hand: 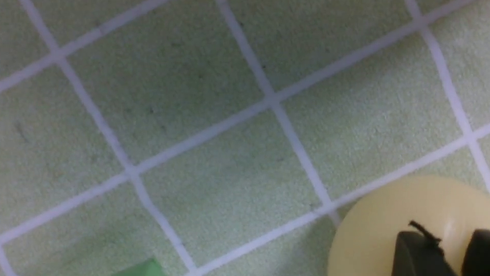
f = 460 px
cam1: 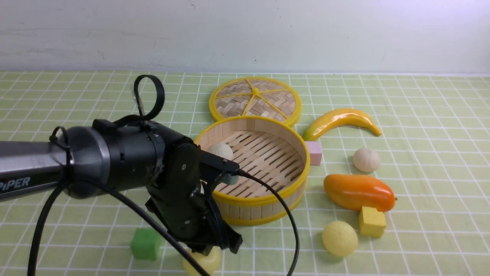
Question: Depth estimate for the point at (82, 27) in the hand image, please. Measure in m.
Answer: 0.134 meters

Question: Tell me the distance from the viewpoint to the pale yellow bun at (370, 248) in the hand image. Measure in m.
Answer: 0.124 meters

